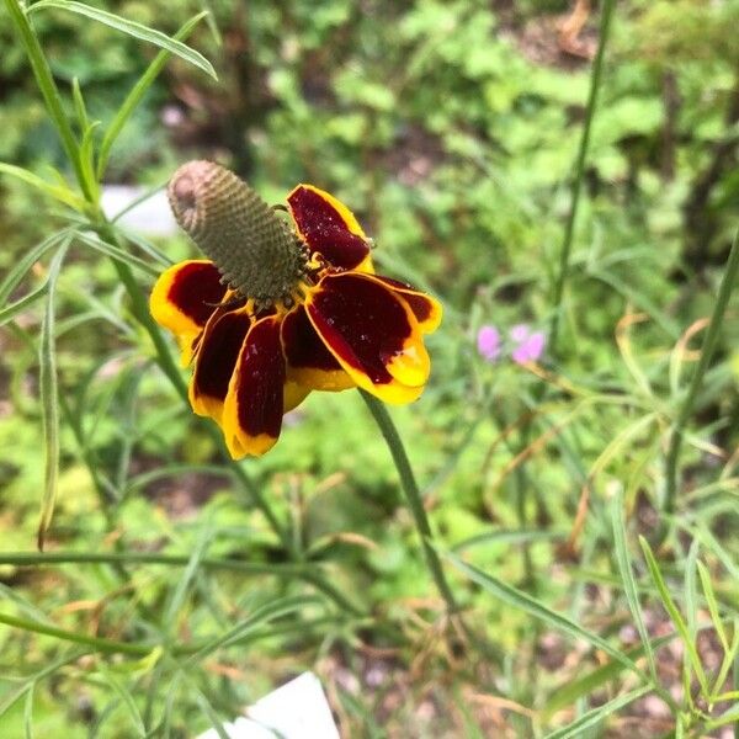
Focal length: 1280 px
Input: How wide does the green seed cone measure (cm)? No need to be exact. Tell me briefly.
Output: About 1 centimeter across.
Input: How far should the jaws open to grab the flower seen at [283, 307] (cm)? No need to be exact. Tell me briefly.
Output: I'd put it at 4 centimeters.
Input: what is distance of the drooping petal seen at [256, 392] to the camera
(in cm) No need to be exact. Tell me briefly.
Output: Depth: 17 centimeters.
